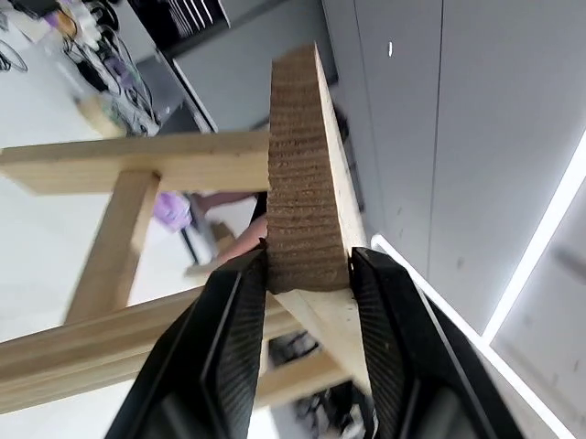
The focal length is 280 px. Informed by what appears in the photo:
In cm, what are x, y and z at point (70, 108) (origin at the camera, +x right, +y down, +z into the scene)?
(-54.8, -30.4, 65.1)

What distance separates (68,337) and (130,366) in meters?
0.03

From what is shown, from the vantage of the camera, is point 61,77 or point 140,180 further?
point 61,77

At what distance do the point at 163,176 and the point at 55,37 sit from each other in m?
1.01

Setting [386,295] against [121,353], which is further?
[121,353]

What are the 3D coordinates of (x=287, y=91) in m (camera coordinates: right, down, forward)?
(-0.007, -0.063, 0.119)

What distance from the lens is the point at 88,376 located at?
0.12 meters

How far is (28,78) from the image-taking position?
54.1 cm

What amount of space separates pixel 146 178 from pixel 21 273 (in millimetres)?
246

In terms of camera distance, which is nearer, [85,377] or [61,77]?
[85,377]

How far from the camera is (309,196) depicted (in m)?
0.10

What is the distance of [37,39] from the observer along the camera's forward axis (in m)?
0.64

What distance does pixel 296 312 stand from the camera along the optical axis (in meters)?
0.10

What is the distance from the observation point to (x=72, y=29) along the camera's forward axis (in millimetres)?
873

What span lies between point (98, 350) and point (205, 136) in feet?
0.44

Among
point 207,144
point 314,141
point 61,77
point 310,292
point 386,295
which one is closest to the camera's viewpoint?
point 386,295

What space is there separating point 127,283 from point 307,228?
0.395 feet

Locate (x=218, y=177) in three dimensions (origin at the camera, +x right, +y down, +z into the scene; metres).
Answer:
(-0.061, -0.043, 0.200)

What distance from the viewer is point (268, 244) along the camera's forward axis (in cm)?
9.6

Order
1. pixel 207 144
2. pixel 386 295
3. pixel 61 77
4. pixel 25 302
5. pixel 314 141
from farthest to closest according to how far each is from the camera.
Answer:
pixel 61 77, pixel 25 302, pixel 207 144, pixel 314 141, pixel 386 295

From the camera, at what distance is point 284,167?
0.10 metres

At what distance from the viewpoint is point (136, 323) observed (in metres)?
0.12

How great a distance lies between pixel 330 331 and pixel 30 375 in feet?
0.42
